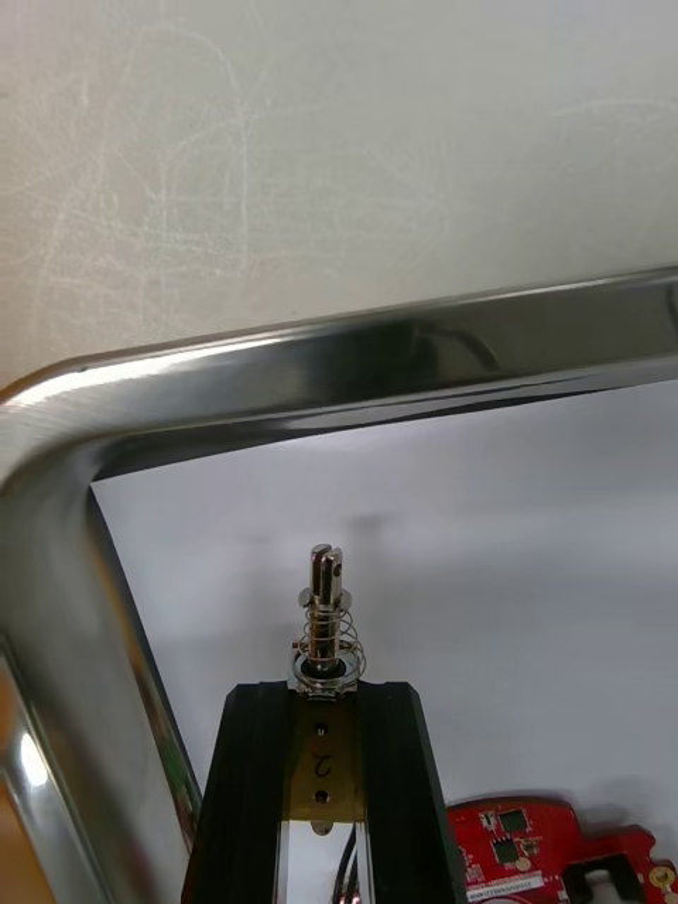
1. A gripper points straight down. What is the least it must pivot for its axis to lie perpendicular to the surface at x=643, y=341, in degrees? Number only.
3
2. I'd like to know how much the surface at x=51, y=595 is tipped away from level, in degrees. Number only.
77
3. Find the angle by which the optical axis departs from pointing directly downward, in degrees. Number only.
17
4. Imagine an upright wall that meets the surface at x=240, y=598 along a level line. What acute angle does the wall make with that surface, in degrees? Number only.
90
